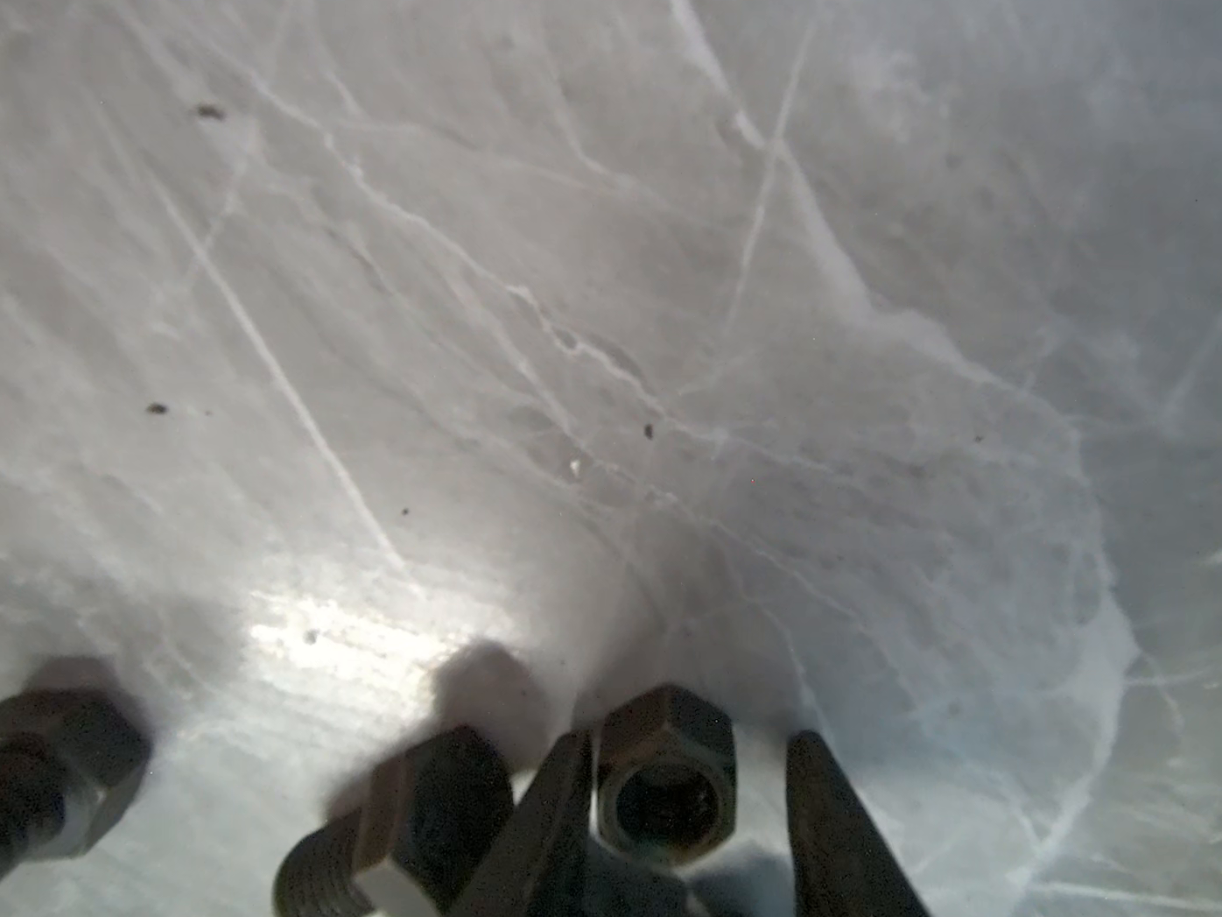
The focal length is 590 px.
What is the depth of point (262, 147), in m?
0.077
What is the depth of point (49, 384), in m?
0.083
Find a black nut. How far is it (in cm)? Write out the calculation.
Position in the image: (665, 739)
Opposite edges: (597, 775), (735, 775)
Size in the image = 735 - 597 = 138 px
Physical size ≈ 2.0 cm
Distance from the camera = focal length × physical size / size in the image = 590 × 2.0 / 138 = 8.6 cm
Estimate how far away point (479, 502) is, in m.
0.088
